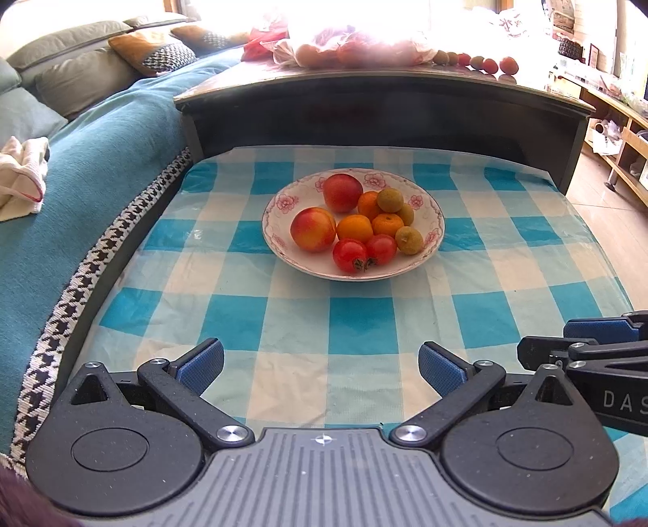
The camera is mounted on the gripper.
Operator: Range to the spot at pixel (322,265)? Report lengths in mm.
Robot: roughly 285 millimeters
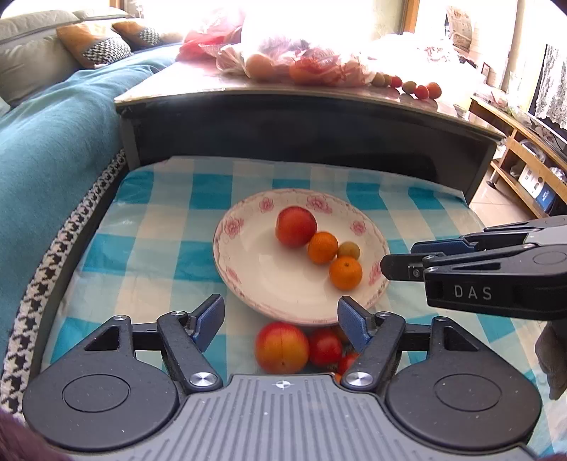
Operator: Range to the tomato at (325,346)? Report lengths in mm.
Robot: roughly 203 millimeters
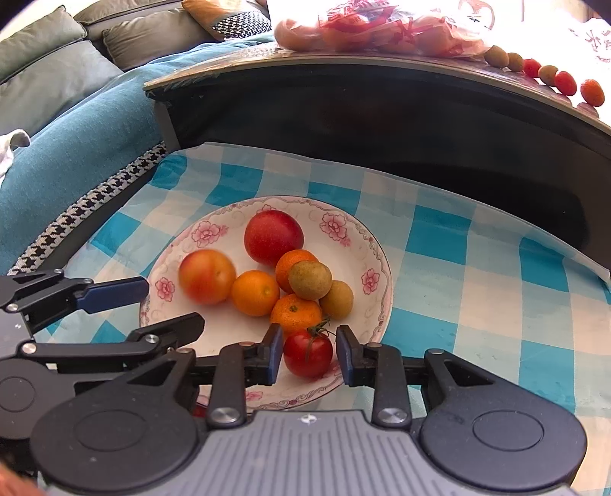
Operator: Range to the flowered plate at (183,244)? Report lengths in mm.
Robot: roughly 233 millimeters
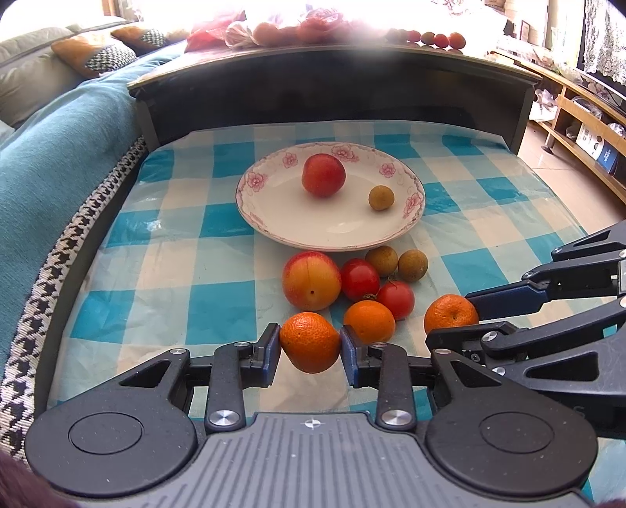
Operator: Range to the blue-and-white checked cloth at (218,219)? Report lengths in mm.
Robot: roughly 299 millimeters
